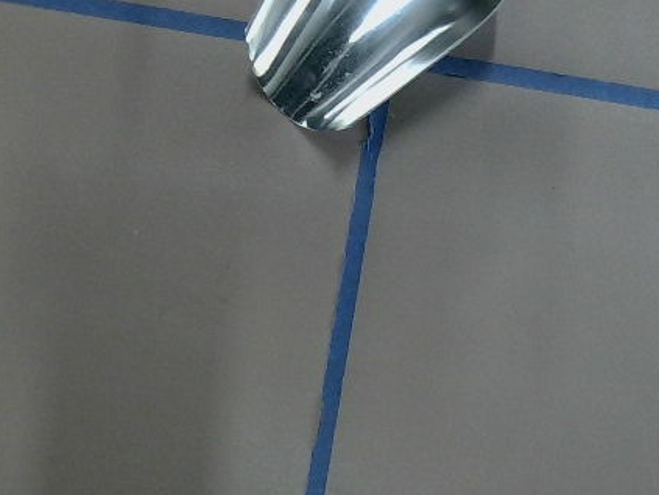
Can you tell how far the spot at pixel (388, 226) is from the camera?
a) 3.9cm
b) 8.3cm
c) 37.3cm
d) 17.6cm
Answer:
c
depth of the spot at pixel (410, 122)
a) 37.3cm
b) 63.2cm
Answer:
a
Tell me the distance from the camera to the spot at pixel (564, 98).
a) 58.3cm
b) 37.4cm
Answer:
b
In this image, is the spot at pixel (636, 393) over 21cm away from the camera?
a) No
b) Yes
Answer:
b
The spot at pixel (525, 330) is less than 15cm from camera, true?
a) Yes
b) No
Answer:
b
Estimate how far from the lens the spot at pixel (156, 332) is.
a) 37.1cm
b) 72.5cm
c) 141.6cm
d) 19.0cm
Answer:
a
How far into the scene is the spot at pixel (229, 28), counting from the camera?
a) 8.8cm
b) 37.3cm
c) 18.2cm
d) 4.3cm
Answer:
b
